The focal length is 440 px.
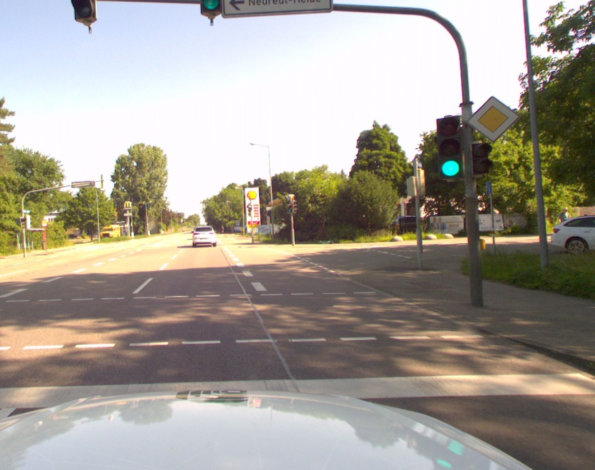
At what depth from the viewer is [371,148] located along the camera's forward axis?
40513 mm

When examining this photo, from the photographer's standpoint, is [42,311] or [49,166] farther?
[49,166]

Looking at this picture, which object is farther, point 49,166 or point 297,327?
point 49,166

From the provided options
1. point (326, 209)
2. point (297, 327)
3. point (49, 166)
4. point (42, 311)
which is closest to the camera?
point (297, 327)

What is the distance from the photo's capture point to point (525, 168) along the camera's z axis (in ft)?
113

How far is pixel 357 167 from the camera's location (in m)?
39.2

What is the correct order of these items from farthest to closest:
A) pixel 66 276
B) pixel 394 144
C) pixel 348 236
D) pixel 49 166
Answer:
1. pixel 49 166
2. pixel 394 144
3. pixel 348 236
4. pixel 66 276

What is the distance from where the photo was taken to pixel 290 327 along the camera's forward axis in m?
6.86

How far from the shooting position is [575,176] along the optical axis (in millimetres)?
19561

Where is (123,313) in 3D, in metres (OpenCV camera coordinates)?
(-3.18, 1.43, 7.50)

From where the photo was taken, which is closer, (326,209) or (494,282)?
(494,282)

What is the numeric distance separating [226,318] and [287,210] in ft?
95.4

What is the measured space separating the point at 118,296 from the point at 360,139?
3476 centimetres

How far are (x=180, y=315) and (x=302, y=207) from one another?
29.0 m

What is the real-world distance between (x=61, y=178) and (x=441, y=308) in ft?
205

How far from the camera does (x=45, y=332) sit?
612 centimetres

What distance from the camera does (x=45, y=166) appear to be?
2203 inches

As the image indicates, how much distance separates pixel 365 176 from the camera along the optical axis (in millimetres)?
34926

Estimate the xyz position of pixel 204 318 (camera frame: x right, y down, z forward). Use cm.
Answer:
(-160, 139, 722)

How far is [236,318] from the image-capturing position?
289 inches

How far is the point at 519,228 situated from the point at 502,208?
1795 millimetres

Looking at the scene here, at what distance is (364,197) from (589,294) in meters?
24.0

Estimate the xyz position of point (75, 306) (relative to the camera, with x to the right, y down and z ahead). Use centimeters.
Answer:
(-452, 146, 822)
